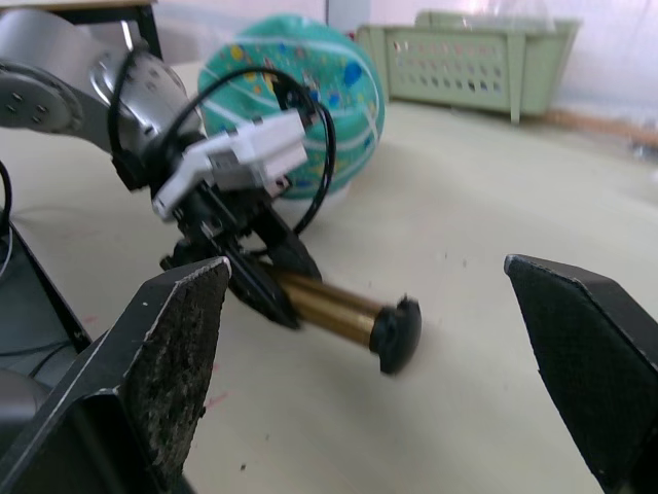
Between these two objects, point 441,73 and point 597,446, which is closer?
point 597,446

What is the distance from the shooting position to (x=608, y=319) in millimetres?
66

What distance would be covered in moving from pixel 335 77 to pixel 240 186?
0.543 ft

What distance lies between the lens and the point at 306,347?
0.857 feet

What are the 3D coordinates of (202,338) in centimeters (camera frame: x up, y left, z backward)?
(-1.9, 2.6, -8.2)

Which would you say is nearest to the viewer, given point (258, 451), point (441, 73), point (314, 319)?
point (258, 451)

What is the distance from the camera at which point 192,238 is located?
0.798 ft

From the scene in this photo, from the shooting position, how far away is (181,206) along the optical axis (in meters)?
0.238

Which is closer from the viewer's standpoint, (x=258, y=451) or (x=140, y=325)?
(x=140, y=325)

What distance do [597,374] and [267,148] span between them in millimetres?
177

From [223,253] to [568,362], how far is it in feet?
0.657

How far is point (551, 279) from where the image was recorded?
0.271 ft

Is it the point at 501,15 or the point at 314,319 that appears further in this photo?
the point at 501,15

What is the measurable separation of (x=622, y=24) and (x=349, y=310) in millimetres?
720

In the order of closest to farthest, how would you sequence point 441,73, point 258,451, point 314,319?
point 258,451 < point 314,319 < point 441,73

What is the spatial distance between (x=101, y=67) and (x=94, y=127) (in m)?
0.035

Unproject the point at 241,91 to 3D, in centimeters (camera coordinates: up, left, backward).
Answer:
(13.9, 8.1, -36.7)

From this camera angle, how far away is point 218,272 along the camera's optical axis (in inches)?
3.67

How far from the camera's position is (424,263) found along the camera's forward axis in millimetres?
326

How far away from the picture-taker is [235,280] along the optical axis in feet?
0.864

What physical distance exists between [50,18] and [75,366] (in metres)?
0.259

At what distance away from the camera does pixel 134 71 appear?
0.244 m

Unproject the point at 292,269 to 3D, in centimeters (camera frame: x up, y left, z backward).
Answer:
(-1.7, 2.6, -28.4)
